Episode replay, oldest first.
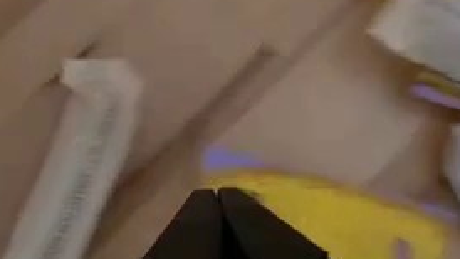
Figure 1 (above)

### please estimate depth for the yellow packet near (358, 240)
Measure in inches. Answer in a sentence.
The range from the camera to the yellow packet near (358, 240) is 6.6 in.

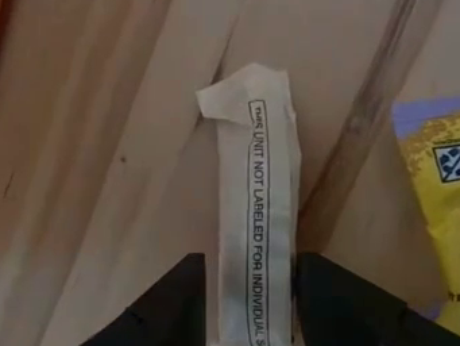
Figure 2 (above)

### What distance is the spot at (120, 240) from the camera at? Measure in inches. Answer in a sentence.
The distance from the camera to the spot at (120, 240) comes out to 5.2 in.

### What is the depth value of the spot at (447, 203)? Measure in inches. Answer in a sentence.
By my estimate, the spot at (447, 203) is 3.9 in from the camera.

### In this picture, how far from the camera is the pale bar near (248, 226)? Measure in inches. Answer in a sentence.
In camera coordinates, the pale bar near (248, 226) has a depth of 4.3 in.

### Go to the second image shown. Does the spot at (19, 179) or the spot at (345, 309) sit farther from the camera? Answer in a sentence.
Depth comparison of the spot at (19, 179) and the spot at (345, 309): the farther is the spot at (19, 179).

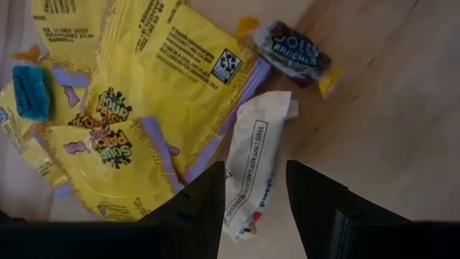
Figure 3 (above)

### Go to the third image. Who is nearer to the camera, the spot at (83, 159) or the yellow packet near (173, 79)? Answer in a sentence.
From the camera's viewpoint, the closer of the spot at (83, 159) and the yellow packet near (173, 79) is the yellow packet near (173, 79).

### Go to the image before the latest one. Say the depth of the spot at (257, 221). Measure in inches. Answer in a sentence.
The distance between the lens and the spot at (257, 221) is 4.3 in.

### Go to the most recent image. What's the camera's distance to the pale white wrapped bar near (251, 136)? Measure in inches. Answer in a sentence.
From where the picture was taken, the pale white wrapped bar near (251, 136) is about 4.0 in away.

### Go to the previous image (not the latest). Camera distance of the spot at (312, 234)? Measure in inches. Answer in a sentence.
The distance from the camera to the spot at (312, 234) is 4.7 in.

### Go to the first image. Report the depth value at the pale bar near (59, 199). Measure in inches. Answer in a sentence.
The camera sees the pale bar near (59, 199) at a depth of 6.3 in.

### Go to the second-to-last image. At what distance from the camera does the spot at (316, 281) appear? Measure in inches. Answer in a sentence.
The z-distance from the camera to the spot at (316, 281) is 3.5 in.

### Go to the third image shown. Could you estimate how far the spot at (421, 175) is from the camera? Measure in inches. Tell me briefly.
The depth of the spot at (421, 175) is 4.0 in.

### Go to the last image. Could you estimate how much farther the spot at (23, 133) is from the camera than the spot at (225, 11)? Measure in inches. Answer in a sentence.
The extra depth of the spot at (23, 133) over the spot at (225, 11) is 1.6 in.

